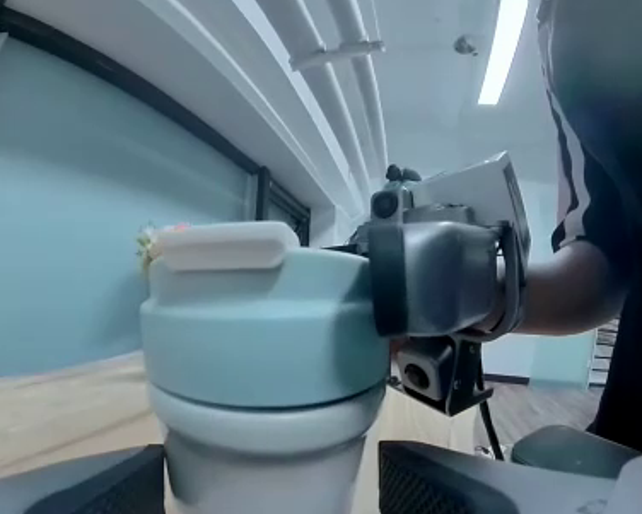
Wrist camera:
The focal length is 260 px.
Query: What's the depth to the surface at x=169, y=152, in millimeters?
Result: 1092 mm
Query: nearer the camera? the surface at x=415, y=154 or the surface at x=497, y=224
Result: The surface at x=497, y=224
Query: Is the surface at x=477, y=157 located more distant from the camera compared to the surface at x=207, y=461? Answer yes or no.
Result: Yes
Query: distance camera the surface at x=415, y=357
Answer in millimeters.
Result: 147 mm
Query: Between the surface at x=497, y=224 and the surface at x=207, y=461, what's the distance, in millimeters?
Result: 165 mm
